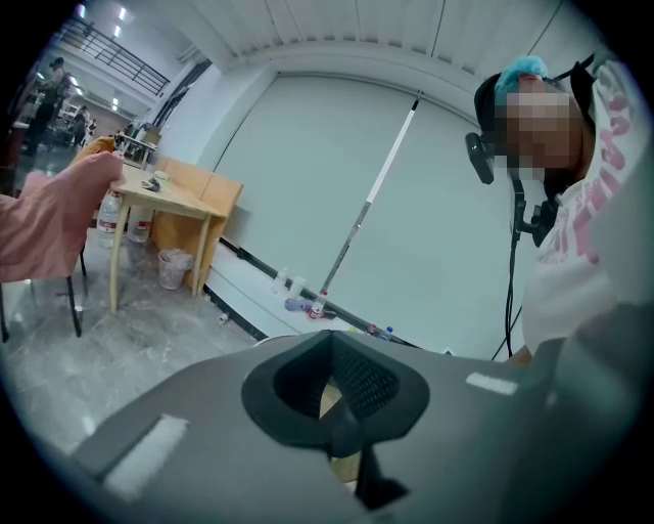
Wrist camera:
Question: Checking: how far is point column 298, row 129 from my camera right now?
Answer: Roughly 1.156 meters.

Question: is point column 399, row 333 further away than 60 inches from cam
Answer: No.

